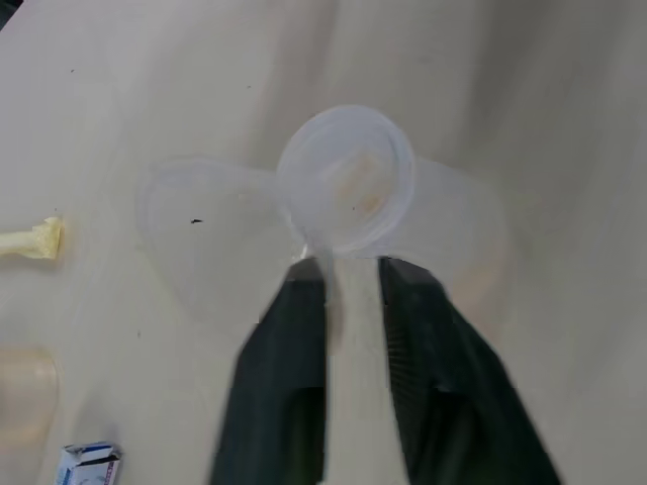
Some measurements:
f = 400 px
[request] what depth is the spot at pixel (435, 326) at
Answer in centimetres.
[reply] 6.8 cm
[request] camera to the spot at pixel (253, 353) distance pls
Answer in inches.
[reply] 2.6 in
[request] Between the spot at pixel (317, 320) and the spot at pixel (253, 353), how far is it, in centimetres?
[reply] 1.2 cm
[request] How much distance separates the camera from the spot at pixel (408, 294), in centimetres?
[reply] 7.4 cm
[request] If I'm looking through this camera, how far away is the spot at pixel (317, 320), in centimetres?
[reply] 6.8 cm
